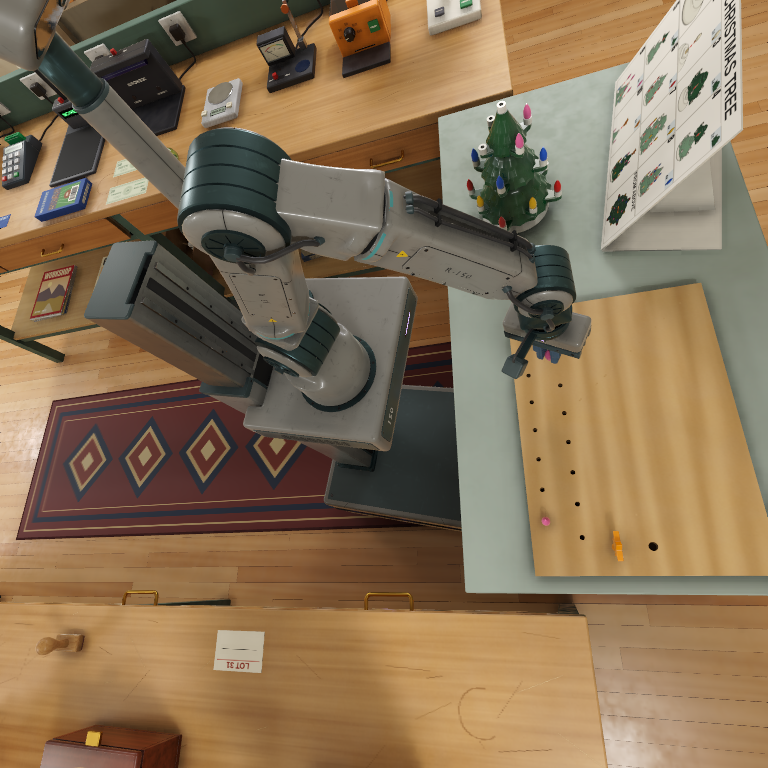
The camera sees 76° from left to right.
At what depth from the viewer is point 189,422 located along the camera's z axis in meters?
2.206

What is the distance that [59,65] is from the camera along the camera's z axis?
0.546 m

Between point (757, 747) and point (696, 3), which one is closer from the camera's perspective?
point (696, 3)

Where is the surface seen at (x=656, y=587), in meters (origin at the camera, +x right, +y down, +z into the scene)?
(0.396, 0.296, 0.707)

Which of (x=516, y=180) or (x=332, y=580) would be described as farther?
(x=332, y=580)

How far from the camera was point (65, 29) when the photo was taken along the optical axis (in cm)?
315.7

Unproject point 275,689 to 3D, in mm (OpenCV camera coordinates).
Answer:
(-187, 527, 840)

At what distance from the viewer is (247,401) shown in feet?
3.250

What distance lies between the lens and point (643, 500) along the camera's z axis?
0.736 meters

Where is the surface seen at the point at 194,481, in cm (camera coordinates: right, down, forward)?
(-81.1, 41.7, 208.4)

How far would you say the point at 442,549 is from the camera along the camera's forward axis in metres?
1.661

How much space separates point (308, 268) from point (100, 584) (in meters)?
1.592

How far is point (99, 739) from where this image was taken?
2.647 feet

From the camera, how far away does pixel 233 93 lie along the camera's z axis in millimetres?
1472

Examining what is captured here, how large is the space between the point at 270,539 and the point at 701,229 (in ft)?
5.490

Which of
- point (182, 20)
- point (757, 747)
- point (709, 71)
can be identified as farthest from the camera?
point (182, 20)

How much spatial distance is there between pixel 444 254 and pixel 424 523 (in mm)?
1208

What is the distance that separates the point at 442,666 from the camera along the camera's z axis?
2.526 feet

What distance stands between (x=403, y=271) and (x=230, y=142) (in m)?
0.200

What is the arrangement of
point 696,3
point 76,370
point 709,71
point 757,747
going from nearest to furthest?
point 709,71
point 696,3
point 757,747
point 76,370

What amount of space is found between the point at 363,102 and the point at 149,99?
803 millimetres

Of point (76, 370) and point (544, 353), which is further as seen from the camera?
point (76, 370)

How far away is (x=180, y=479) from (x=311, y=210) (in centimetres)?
195.9
